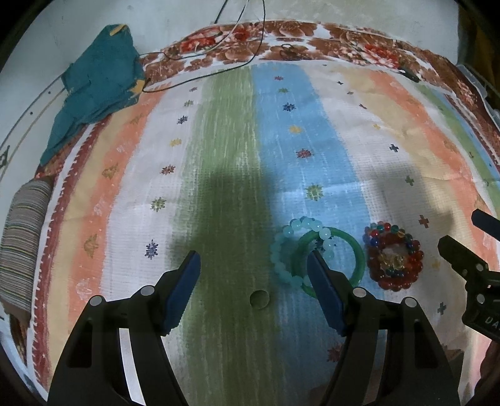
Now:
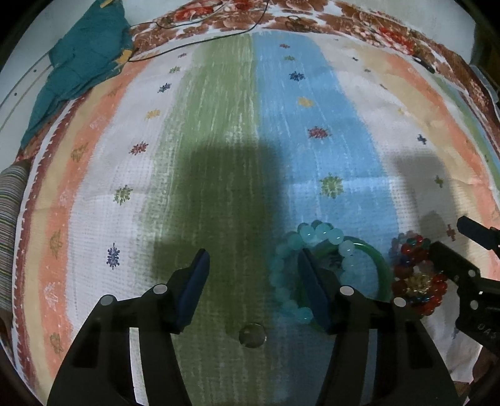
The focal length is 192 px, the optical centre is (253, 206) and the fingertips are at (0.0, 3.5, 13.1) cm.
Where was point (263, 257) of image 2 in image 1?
[266, 243]
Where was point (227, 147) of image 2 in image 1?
[237, 168]
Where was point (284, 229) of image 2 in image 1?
[280, 224]
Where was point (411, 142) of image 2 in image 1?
[383, 152]
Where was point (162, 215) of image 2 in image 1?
[191, 218]
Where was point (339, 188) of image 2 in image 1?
[320, 193]
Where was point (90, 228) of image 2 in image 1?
[129, 230]
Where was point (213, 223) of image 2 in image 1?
[229, 222]
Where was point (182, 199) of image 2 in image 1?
[205, 207]
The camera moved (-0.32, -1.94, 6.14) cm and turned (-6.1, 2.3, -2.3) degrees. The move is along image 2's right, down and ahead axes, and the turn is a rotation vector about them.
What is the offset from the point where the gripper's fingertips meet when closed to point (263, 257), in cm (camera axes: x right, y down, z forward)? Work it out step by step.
Same point in image 1: (266, 243)
Lens distortion: small
Corrected for the turn = (266, 243) rotated by (6.1, -2.3, 2.3) degrees = (257, 222)
Parallax in y = 222 − 257 = -35 px
Pixels from centre = 222 − 206 = 16 px
Depth = (focal length × move down − pixels from centre × move ahead) ÷ parallax = (192 × (-1.94) − 16 × 6.14) ÷ (-35) = (-372.48 − 98.24) ÷ (-35) = -470.72 ÷ (-35) = 13.4 cm
Right of the camera = (x − centre x) × depth ÷ focal length = (263 − 253) × 13.4 ÷ 192 = 0.7 cm
Down from the camera = (y − centre y) × depth ÷ focal length = (257 − 206) × 13.4 ÷ 192 = 3.6 cm
Offset = (right, down, depth) − fingertips = (0.7, 3.6, 13.4) − (0.0, 3.5, 13.1) = (0.7, 0.1, 0.3) cm
Would closing now pinch that exact spot? yes
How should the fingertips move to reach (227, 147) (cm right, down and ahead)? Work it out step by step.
Same point in image 1: (237, 168)
Lens distortion: small
Corrected for the turn = (237, 168) rotated by (6.1, -2.3, 2.3) degrees = (231, 145)
Parallax in x = 231 − 227 = 4 px, too small to triangulate
Depth by eye ≈ 17.0 cm
Right of the camera ≈ -2.4 cm
Down from the camera ≈ -5.4 cm
Offset = (right, down, depth) − fingertips = (-2.4, -5.4, 17.0) − (0.0, 3.5, 13.1) = (-2.4, -8.9, 3.9) cm
Would closing now pinch that exact spot? no
